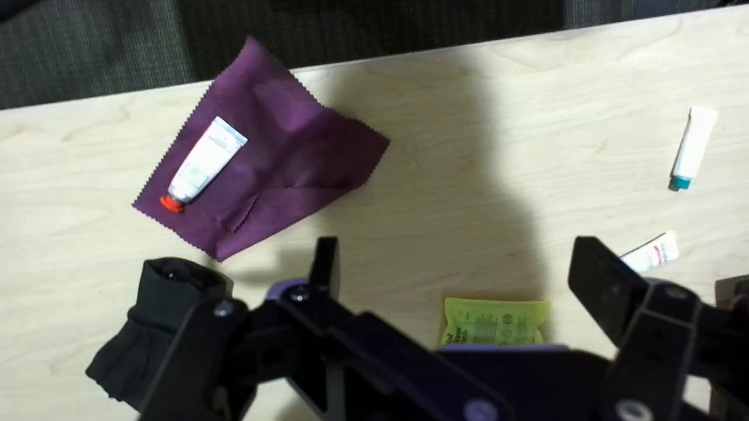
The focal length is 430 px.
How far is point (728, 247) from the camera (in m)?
0.400
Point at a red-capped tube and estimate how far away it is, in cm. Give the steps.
Location: (207, 160)
Edges: (168, 209), (232, 128)
Span in pixels = sqrt((232 - 168)^2 + (209 - 128)^2) = 103 px
True span ≈ 8.8 cm
Depth = focal length * true span / span in pixels = 430 * 8.8 / 103 = 36.7 cm
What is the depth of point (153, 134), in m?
0.349
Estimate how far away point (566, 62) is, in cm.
35.5
